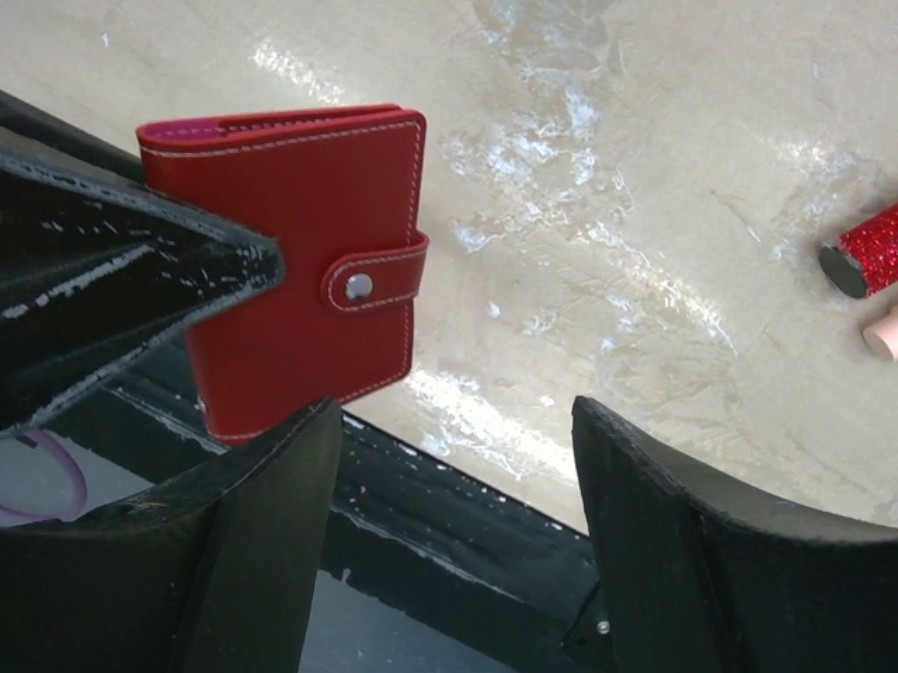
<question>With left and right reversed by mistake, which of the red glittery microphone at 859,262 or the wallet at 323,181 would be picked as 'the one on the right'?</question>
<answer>the wallet</answer>
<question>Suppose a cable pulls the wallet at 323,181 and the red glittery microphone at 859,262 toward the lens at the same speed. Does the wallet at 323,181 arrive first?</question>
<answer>yes</answer>
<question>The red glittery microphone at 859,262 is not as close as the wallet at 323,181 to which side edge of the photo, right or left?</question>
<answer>left</answer>
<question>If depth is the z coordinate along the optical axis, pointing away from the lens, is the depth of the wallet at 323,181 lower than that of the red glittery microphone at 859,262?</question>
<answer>yes</answer>
